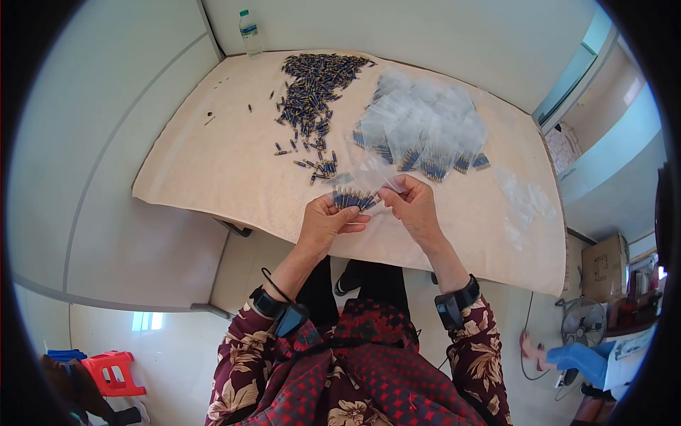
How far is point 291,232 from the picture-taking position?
1.335 ft

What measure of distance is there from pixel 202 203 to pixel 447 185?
55.4 cm

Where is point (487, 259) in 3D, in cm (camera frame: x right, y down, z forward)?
(31.1, 9.0, 38.2)

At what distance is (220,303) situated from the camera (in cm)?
104.6

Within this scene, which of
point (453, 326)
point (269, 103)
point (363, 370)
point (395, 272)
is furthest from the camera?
point (395, 272)

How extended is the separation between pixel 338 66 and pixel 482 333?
2.536ft

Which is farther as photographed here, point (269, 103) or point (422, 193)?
point (269, 103)

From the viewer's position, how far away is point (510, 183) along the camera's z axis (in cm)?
44.2

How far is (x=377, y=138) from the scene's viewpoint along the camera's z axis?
0.46 meters

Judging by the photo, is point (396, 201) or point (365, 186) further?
point (365, 186)

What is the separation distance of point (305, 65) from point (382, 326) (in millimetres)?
803

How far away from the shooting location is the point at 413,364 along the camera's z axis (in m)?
0.28

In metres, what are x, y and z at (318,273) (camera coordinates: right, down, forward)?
(-0.066, 0.164, 0.624)

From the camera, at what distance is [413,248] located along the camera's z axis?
397mm

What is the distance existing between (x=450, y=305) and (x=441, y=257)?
0.248 ft

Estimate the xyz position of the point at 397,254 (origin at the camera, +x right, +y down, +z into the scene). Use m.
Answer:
(0.105, 0.068, 0.393)

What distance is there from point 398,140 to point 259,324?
461 mm

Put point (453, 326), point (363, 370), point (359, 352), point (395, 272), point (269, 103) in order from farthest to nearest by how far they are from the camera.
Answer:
point (395, 272)
point (269, 103)
point (359, 352)
point (453, 326)
point (363, 370)

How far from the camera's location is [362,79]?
57.0 cm

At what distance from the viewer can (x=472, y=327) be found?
284 millimetres

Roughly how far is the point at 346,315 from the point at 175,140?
0.72m

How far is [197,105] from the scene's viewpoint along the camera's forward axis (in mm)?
553

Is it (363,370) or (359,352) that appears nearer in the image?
(363,370)
